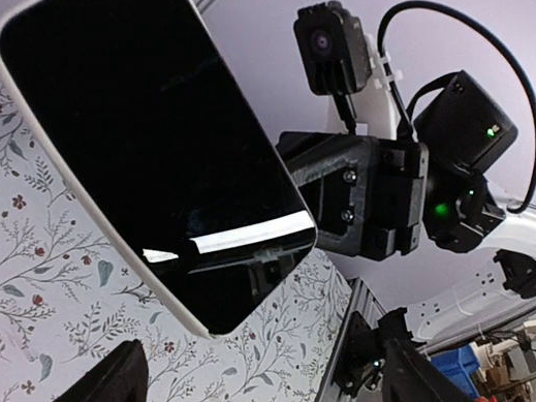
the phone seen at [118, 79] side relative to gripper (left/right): Left
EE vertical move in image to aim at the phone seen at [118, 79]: Up
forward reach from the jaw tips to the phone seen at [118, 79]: 0.048 m
